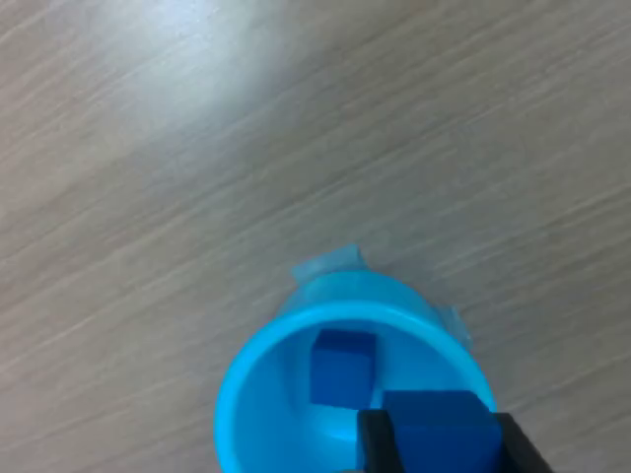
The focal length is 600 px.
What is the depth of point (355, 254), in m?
0.275
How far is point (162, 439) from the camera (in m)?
0.303
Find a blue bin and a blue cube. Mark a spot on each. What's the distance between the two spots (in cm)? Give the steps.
Blue bin: at (270, 431), depth ≈ 25.5 cm
Blue cube: at (342, 355), depth ≈ 24.9 cm
Gap in the image plane ≈ 4.5 cm
Depth gap = 25.5 − 24.9 = 0.6 cm
Straight-line distance = √(gap in the image plane² + depth gap²) = √(4.5² + 0.6²) = 4.5 cm
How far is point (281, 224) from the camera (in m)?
0.275
